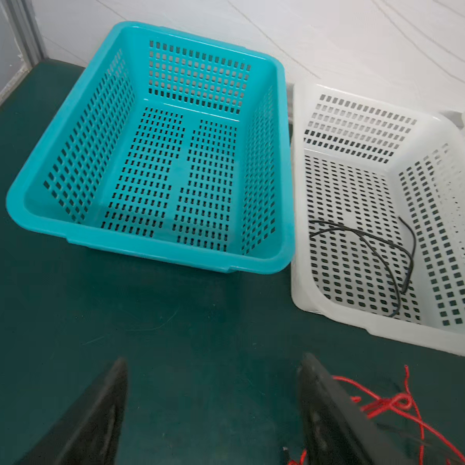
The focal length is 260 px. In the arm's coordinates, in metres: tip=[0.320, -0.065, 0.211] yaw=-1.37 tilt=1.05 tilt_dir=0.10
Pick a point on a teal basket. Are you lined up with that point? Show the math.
Teal basket: pixel (154, 173)
Going straight down, the gripper lands at: (174, 394)
Offset right in the image ≈ -0.047 m
Offset up in the image ≈ 0.267 m
Image right, in the arm's axes = (cos(yaw), sin(yaw)) = (cos(-1.37), sin(-1.37)) = (0.199, -0.980)
Image up, in the arm's axes = (-sin(yaw), cos(yaw)) = (0.980, 0.199)
Move = offset right * image right + offset up * image up = -0.047 * (0.199, -0.980) + 0.267 * (0.980, 0.199) = (0.252, 0.099) m
Target = tip + move = (0.320, -0.065) + (0.252, 0.099) = (0.572, 0.034) m
Length of the move = sqrt(0.252^2 + 0.099^2) = 0.271 m
Lined up (within 0.02 m)? 0.271 >= 0.02, so no
